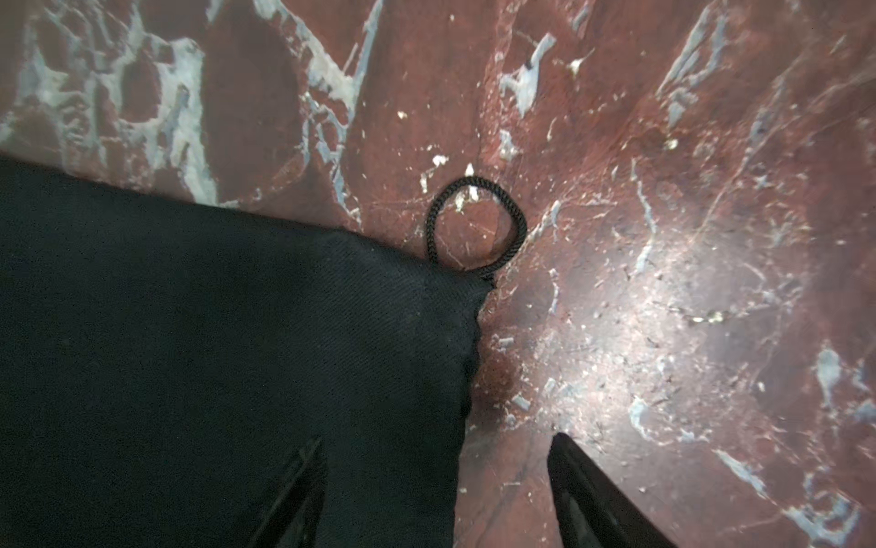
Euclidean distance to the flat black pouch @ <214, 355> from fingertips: 10.2cm
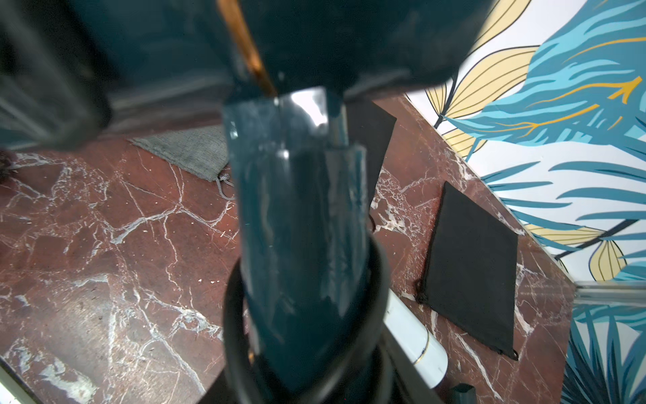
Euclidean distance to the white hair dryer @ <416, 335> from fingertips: 27.1cm
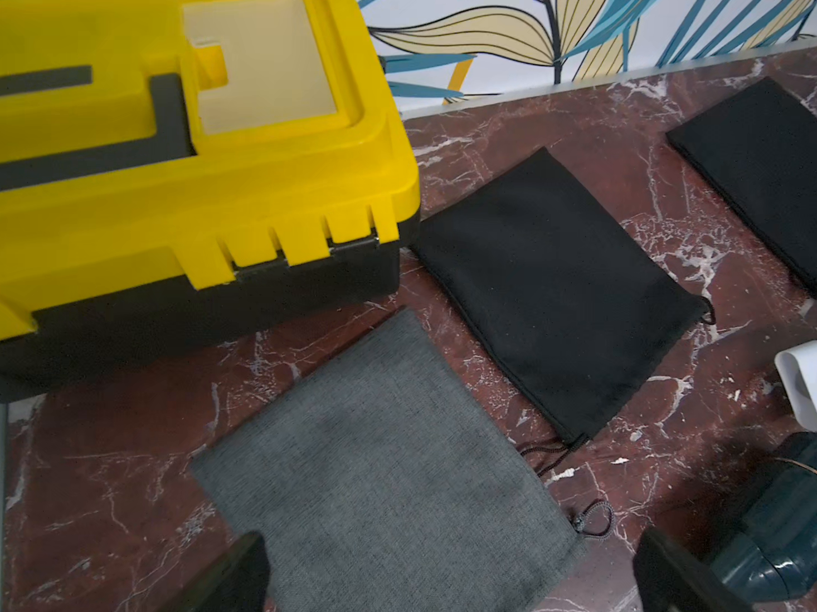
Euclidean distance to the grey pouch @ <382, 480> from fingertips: 23.2cm
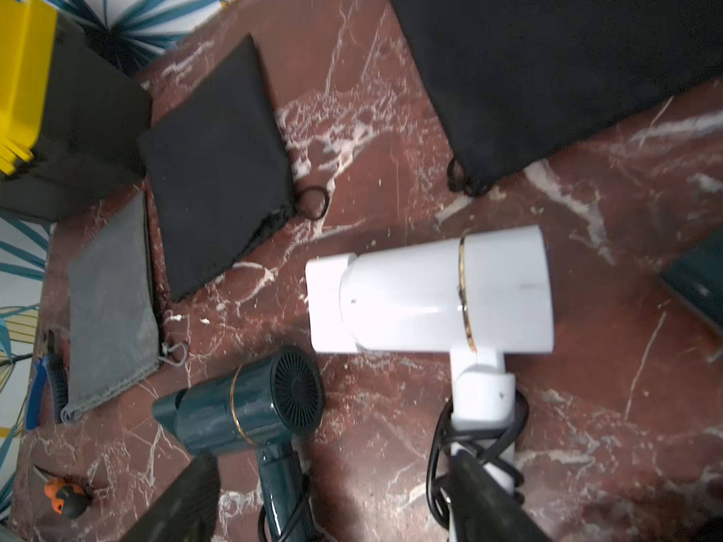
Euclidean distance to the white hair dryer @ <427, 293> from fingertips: 11.4cm
